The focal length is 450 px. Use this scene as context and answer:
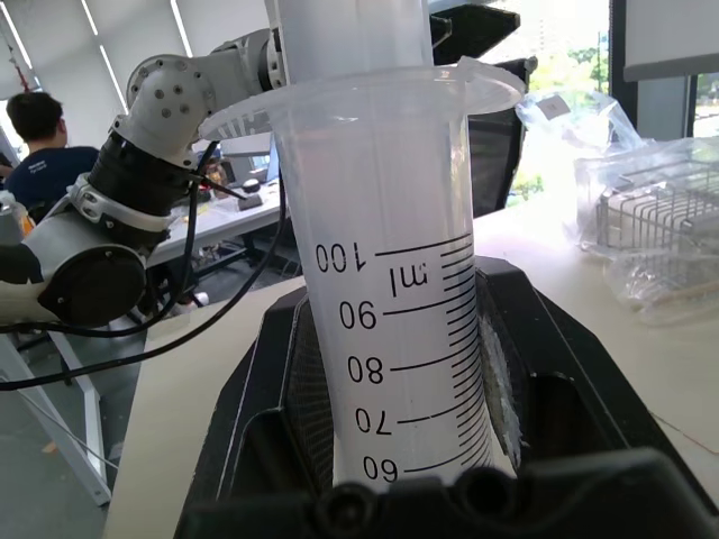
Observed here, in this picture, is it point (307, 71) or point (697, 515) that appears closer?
point (697, 515)

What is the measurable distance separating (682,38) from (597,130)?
427mm

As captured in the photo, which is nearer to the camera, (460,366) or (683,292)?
(460,366)

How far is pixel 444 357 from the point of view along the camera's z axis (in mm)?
77

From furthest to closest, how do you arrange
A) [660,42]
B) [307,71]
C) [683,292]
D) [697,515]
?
[660,42], [683,292], [307,71], [697,515]

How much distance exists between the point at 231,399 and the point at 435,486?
0.101ft

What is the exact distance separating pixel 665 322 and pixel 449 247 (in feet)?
1.396

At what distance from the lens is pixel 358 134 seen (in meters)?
0.068

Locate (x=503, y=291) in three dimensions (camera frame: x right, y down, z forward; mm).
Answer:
(25, 4, 73)

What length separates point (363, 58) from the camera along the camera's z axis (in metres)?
0.072

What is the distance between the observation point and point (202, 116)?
294 mm

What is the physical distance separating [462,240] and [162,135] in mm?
269

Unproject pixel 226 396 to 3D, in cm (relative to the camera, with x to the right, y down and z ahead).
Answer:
(-1.8, 1.9, 6.4)

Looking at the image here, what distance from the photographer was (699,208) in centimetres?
41.4

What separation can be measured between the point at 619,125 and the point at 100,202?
1.968 feet

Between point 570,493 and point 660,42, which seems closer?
point 570,493

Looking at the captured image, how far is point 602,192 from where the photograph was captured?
50.5cm

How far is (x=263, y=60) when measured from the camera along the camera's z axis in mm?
292

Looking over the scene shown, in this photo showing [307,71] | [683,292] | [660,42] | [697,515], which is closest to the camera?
[697,515]

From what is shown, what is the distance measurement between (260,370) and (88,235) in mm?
277

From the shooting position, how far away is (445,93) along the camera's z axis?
6.9 cm

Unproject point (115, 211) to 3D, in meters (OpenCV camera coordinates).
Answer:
(-0.161, -0.038, 0.298)

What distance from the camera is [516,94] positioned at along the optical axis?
0.081 metres
